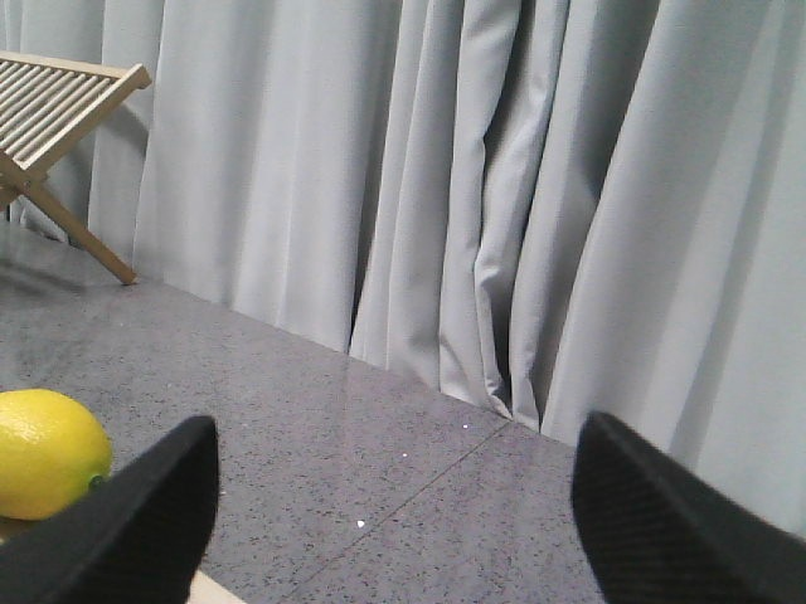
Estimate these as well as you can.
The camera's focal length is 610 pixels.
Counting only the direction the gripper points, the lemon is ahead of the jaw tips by 16.4 cm.
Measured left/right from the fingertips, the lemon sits 17.2 cm to the left.
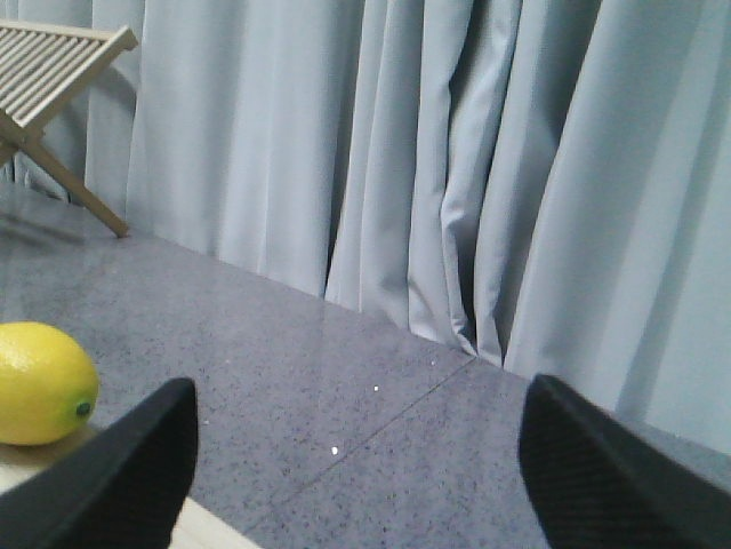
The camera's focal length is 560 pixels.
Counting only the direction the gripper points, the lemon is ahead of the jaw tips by 15.6 cm.
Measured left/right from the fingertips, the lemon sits 16.4 cm to the left.
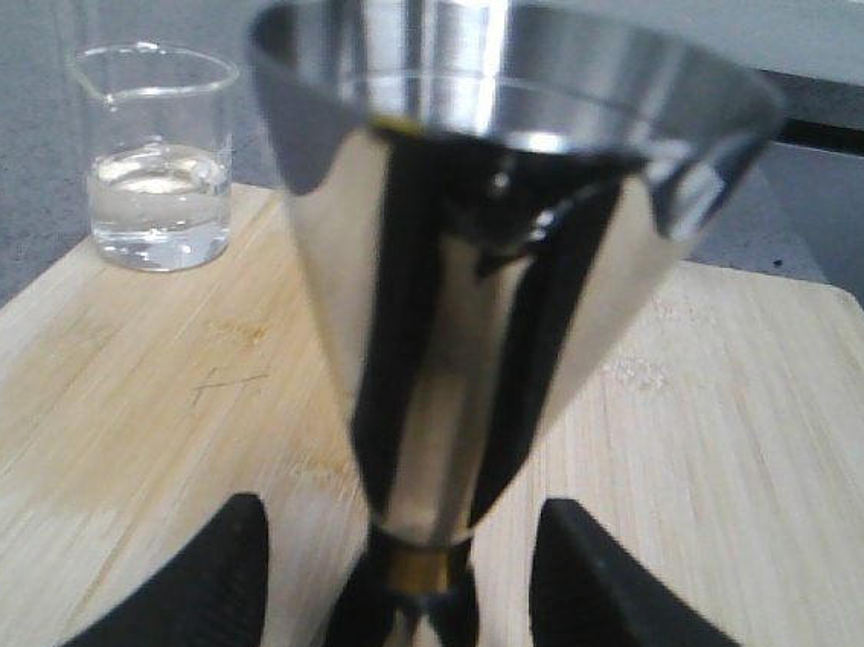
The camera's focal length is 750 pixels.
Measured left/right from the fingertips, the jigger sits 0.6 cm to the right.
